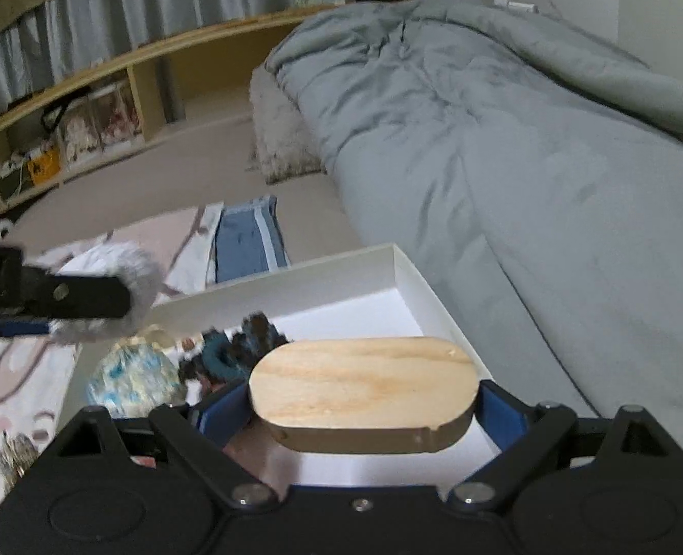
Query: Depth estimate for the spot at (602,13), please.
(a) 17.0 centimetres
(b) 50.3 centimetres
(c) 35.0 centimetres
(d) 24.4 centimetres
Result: b
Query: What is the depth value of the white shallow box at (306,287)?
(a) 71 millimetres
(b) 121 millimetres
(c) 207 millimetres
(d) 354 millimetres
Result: d
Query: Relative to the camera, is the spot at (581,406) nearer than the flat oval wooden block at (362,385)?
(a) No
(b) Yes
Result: a
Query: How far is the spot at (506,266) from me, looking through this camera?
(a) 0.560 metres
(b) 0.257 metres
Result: b
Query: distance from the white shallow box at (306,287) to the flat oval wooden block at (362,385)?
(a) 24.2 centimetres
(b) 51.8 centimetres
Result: a
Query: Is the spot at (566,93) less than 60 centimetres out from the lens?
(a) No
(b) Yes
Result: b
